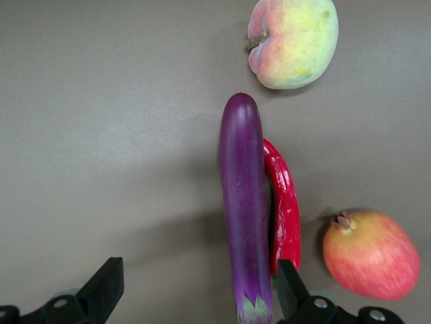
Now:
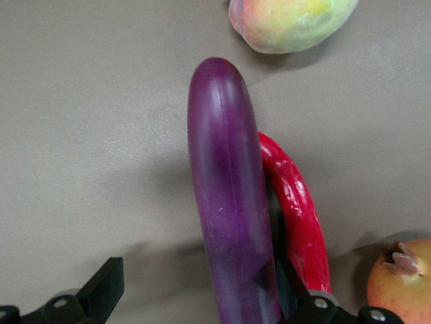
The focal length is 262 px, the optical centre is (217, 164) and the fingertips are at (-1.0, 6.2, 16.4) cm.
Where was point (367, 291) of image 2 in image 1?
[323, 241]
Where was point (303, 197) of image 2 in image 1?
[287, 180]
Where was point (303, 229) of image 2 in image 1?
[286, 200]
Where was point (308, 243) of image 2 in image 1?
[288, 209]
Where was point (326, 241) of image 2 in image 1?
[300, 210]
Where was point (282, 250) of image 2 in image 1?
[272, 213]
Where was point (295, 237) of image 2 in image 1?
[280, 205]
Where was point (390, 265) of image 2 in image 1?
[336, 224]
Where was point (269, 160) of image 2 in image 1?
[267, 156]
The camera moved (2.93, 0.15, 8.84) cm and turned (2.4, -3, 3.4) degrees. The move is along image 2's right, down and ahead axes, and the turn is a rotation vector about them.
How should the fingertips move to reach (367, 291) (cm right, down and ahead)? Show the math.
In image 1: (323, 241)
Lens distortion: small
Without the rotation = (323, 241) rotated by (-2.4, 3, -3.4) degrees = (346, 248)
Parallax in y = 248 - 291 = -43 px
Pixels from centre = 248 - 164 = 84 px
Depth = (focal length * move down - pixels from centre * move ahead) / parallax = (262 * 0.15 - 84 * 8.84) / (-43) = (39.3 - 742.56) / (-43) = -703.26 / (-43) = 16.4 cm
Right of the camera = (x - centre x) * depth / focal length = (367 - 217) * 16.4 / 262 = 9.4 cm
Down from the camera = (y - centre y) * depth / focal length = (291 - 164) * 16.4 / 262 = 7.9 cm
From the fingertips = (right, down, depth) - fingertips = (9.4, 7.9, 16.4) - (-1.0, 6.2, 16.4) = (10.4, 1.7, 0.0) cm
If I closed now, would that point be between the fingertips? no
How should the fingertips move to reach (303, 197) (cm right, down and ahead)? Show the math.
In image 1: (287, 180)
Lens distortion: small
Without the rotation = (287, 180) rotated by (-2.4, 3, -3.4) degrees = (303, 187)
Parallax in y = 187 - 197 = -10 px
Pixels from centre = 187 - 164 = 23 px
Depth = (focal length * move down - pixels from centre * move ahead) / parallax = (262 * 0.15 - 23 * 8.84) / (-10) = (39.3 - 203.32) / (-10) = -164.02 / (-10) = 16.4 cm
Right of the camera = (x - centre x) * depth / focal length = (303 - 217) * 16.4 / 262 = 5.4 cm
Down from the camera = (y - centre y) * depth / focal length = (197 - 164) * 16.4 / 262 = 2.1 cm
From the fingertips = (right, down, depth) - fingertips = (5.4, 2.1, 16.4) - (-1.0, 6.2, 16.4) = (6.4, -4.1, 0.0) cm
If I closed now, would that point be between the fingertips? no
